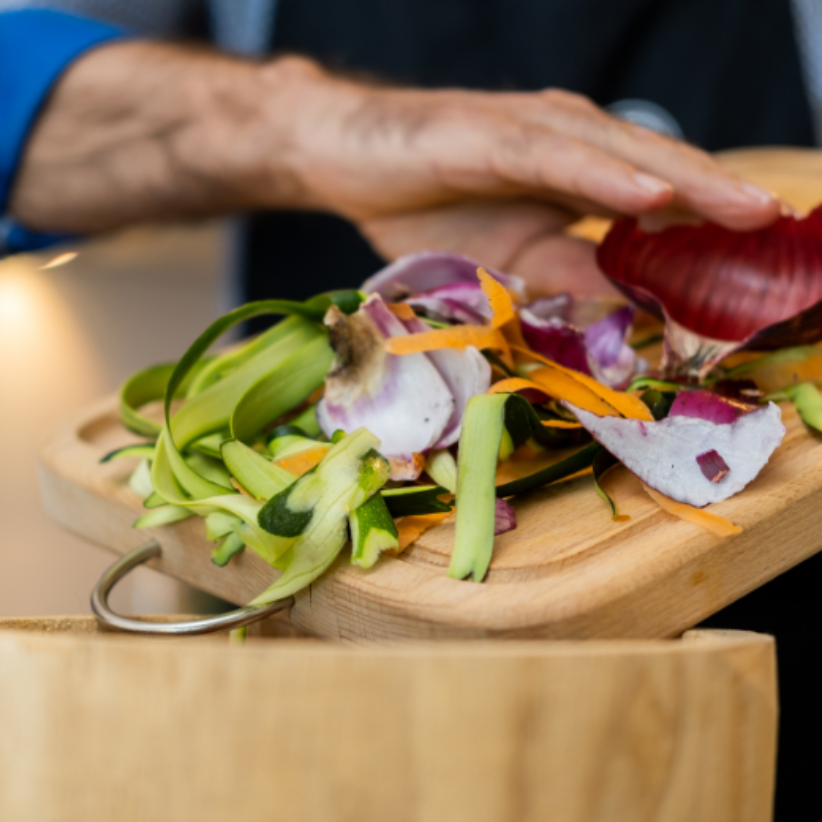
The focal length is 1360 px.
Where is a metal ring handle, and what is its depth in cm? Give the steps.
Position in the image: (169, 626)
Opposite edges: (94, 590), (288, 607)
Size in the image = √((288 − 94)² + (607 − 590)²) = 195 px
Physical size ≈ 5.6 cm
Distance = focal length × physical size ÷ size in the image = 1360 × 5.6 ÷ 195 = 39.1 cm
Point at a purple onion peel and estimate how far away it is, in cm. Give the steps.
Position in the image: (685, 448)
Opposite edges: (595, 438), (772, 452)
Size in the image = √((772 − 595)² + (452 − 438)²) = 178 px
Physical size ≈ 5.2 cm
Distance = focal length × physical size ÷ size in the image = 1360 × 5.2 ÷ 178 = 39.7 cm
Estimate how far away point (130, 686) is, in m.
0.318
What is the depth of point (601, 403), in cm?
41.7
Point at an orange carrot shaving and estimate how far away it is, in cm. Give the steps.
Position in the image: (596, 388)
Opposite edges: (511, 346), (652, 418)
Size in the image = √((652 − 511)² + (418 − 346)²) = 158 px
Physical size ≈ 4.8 cm
Distance = focal length × physical size ÷ size in the image = 1360 × 4.8 ÷ 158 = 41.3 cm
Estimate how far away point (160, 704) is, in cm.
31.8
